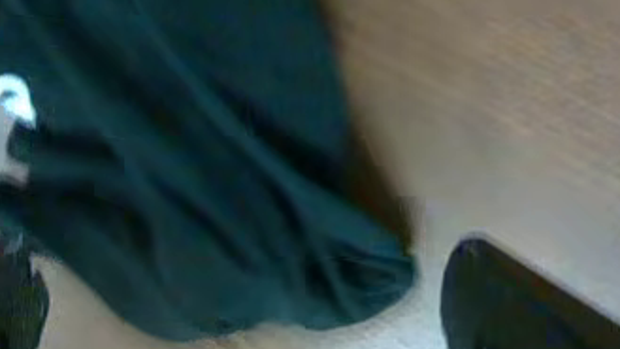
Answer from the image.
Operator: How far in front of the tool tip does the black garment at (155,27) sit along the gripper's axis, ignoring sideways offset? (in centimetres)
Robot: 15.5cm
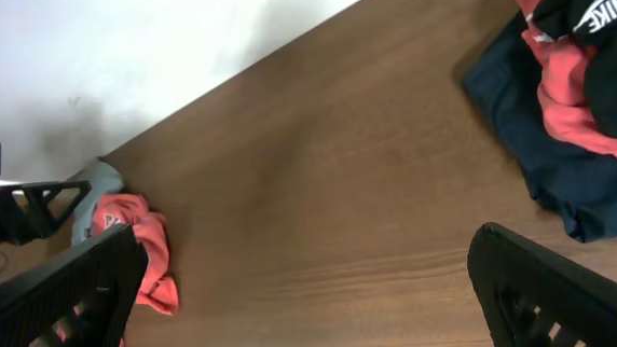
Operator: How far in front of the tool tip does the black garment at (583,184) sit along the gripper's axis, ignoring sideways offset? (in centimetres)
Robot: 19.5cm
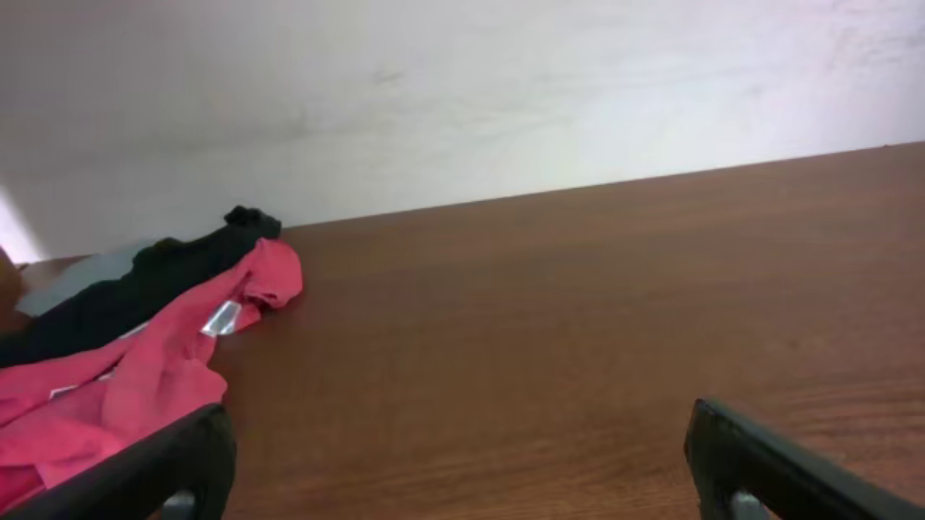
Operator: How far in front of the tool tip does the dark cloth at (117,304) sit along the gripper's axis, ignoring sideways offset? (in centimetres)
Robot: 28.2cm
